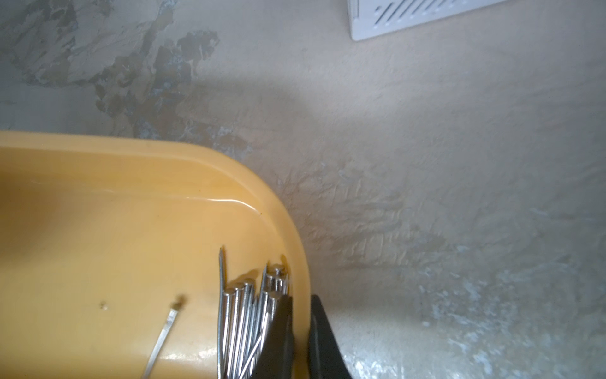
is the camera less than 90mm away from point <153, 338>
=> No.
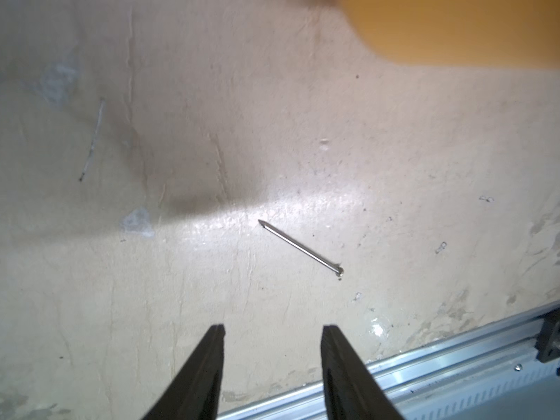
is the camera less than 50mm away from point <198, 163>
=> No.
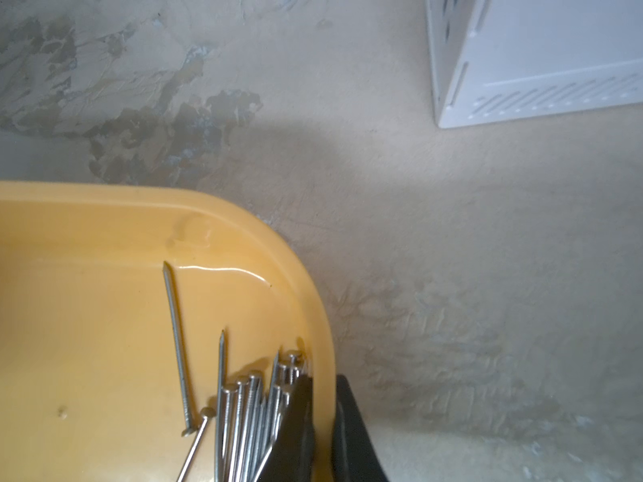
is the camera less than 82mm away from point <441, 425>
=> No.
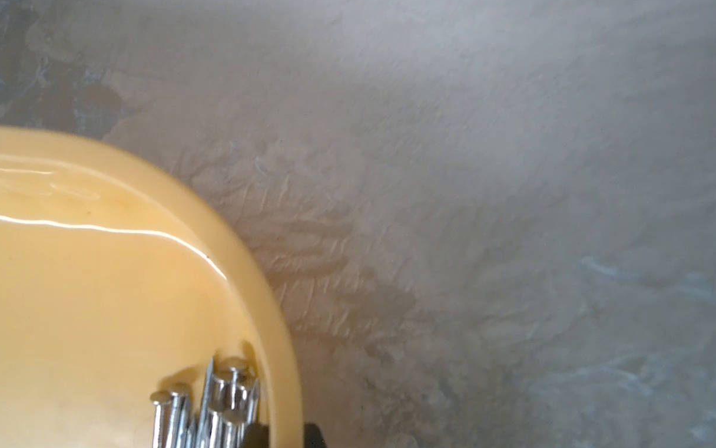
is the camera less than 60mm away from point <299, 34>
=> No.
